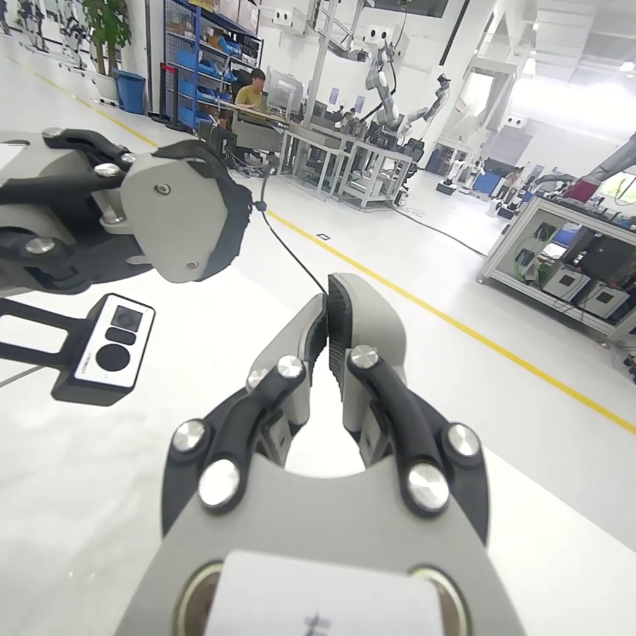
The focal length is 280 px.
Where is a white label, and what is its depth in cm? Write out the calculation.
Location: (265, 594)
Edges: (216, 593), (436, 593)
Apparent size = 436 − 216 = 220 px
Real size ≈ 3.4 cm
Depth = focal length × real size ÷ apparent size = 280 × 3.4 ÷ 220 = 4.3 cm
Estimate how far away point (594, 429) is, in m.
1.499
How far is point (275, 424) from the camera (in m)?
0.077
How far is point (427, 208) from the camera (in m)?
4.927
